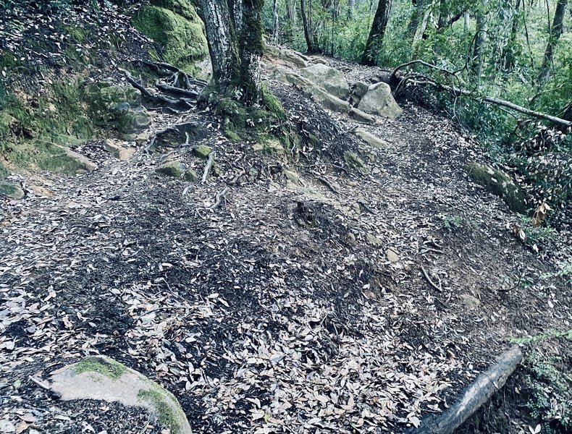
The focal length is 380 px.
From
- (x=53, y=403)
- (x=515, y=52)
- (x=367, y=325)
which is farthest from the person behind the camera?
(x=515, y=52)

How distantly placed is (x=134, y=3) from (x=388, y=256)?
732cm

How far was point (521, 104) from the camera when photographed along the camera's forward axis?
8.47 metres

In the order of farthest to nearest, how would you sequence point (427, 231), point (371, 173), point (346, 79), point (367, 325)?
point (346, 79) → point (371, 173) → point (427, 231) → point (367, 325)

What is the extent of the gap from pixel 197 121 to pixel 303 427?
4.50m

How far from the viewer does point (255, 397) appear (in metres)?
2.99

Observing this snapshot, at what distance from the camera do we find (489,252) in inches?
216

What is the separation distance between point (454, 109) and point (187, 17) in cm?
634

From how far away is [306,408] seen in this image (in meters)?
3.01

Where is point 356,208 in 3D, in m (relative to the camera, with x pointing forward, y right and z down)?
(5.59, 1.03, -0.12)

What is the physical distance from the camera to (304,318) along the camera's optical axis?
3.76 m

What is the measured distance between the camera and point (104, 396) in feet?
7.54

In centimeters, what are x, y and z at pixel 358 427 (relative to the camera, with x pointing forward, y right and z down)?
(293, 56, 162)

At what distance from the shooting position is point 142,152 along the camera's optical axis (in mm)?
5680

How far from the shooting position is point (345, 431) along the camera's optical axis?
2877 mm

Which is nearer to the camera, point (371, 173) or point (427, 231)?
point (427, 231)

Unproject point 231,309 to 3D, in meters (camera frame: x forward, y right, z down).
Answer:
(3.57, -0.51, 0.86)

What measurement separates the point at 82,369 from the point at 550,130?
25.8 ft

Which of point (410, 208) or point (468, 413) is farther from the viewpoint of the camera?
point (410, 208)

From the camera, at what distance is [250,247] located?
4207mm

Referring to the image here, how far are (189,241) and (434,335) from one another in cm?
281

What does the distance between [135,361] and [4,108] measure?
414cm

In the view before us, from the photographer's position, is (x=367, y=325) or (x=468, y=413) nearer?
(x=468, y=413)
